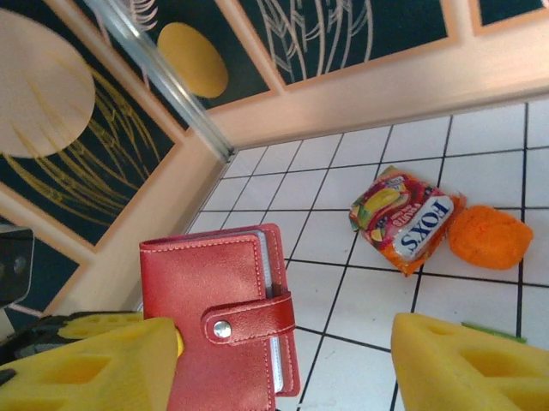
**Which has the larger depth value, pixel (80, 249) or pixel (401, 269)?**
pixel (80, 249)

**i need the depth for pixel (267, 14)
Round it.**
59 cm

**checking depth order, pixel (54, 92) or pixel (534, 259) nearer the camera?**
pixel (534, 259)

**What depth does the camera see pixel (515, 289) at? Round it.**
34 cm

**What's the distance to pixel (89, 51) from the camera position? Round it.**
68 cm

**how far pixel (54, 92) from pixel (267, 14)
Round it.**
42 cm

